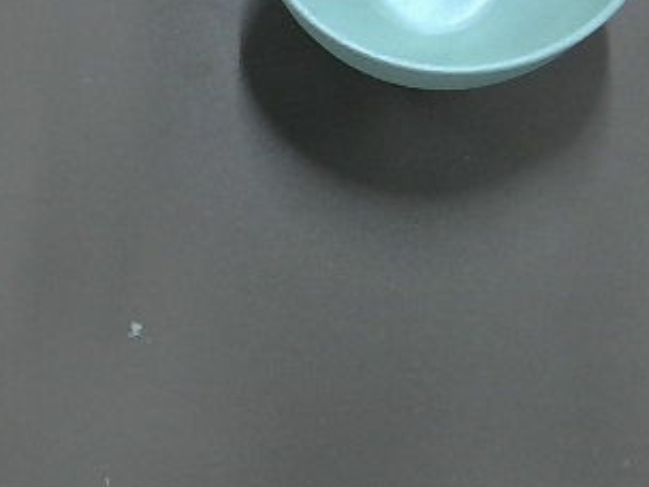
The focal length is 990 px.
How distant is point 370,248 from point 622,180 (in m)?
0.092

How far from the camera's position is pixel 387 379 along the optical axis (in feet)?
1.135

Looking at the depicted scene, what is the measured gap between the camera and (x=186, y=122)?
14.47 inches

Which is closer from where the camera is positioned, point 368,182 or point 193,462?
point 193,462

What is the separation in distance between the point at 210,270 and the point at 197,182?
3.3cm

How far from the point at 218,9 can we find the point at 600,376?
192 millimetres

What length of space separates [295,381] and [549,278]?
95 mm

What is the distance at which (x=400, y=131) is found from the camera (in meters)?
0.366

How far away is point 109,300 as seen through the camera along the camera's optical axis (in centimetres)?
35.2

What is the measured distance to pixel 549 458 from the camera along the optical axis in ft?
1.117

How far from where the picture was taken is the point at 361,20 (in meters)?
0.361

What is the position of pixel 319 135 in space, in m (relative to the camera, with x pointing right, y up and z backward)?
(-0.002, 0.040, -0.366)

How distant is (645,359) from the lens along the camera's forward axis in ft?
1.142

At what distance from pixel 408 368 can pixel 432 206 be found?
2.31 inches

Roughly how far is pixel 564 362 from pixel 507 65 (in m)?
0.105

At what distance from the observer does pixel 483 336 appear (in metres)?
0.350

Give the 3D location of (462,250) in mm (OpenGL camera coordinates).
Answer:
(48, -2, -356)

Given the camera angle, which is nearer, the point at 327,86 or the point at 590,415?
the point at 590,415

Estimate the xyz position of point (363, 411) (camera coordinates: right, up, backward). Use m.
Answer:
(0.013, -0.057, -0.343)

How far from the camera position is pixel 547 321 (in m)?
0.351
